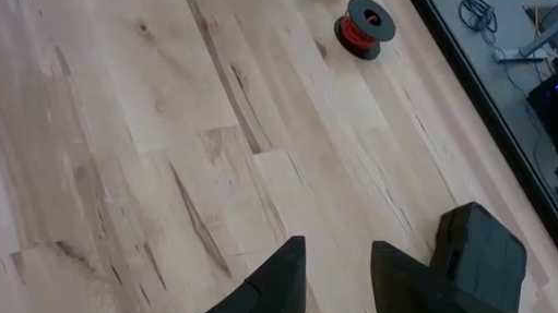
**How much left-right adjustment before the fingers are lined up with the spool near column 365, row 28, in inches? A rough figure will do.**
From here, 2 inches to the right.

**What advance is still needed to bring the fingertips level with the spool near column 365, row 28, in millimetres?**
Around 347 millimetres forward.

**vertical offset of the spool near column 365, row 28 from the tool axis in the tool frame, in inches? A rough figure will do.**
Move the gripper 4 inches up.

